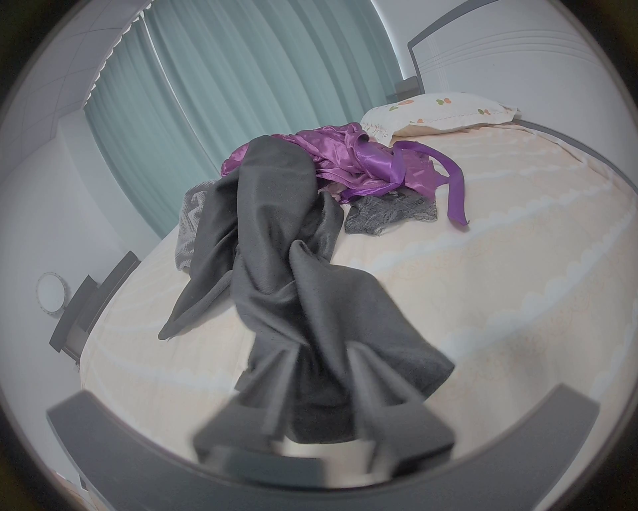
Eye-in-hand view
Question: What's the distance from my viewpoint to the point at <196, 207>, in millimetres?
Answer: About 236 millimetres

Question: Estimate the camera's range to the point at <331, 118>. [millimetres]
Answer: About 1060 millimetres

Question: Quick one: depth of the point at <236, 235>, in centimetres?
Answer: About 21.8 centimetres

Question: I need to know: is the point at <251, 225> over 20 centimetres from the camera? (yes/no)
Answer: No

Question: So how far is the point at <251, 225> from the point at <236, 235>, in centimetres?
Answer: About 9.3 centimetres

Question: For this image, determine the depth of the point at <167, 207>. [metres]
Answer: About 1.640 metres

